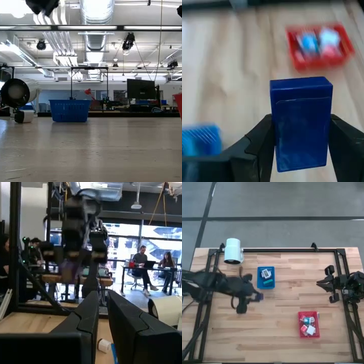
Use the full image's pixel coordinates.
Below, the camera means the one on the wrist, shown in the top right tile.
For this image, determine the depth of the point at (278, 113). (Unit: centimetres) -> 9.0 centimetres
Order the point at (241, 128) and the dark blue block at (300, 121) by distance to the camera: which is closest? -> The dark blue block at (300, 121)
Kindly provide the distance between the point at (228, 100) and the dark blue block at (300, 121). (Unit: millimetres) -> 327 millimetres
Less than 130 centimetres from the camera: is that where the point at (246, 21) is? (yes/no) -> Yes
